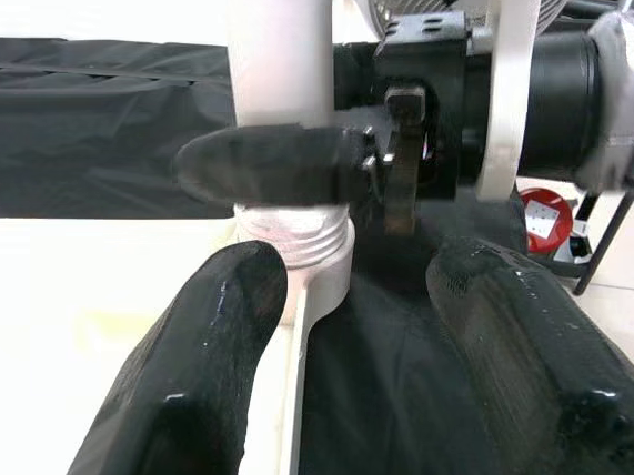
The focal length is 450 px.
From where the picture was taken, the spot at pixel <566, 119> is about 5 inches away.
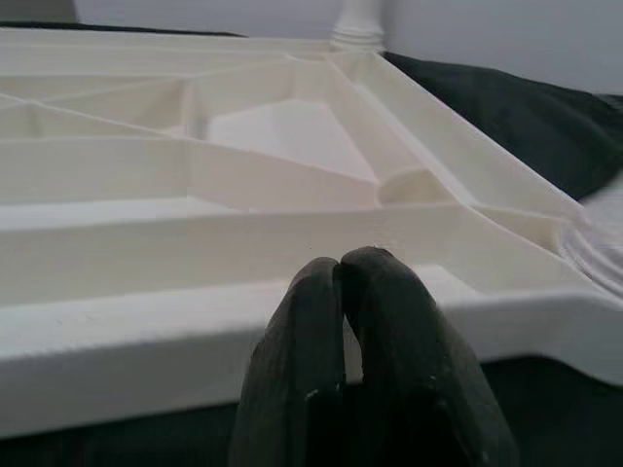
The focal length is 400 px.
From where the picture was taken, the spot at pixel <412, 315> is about 3 inches away.
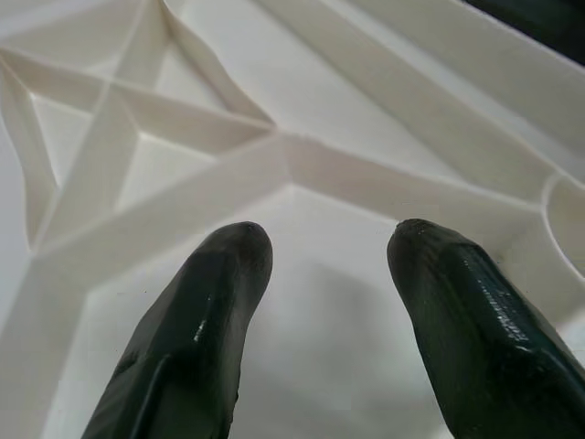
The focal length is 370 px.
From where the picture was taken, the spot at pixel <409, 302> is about 3 inches away.
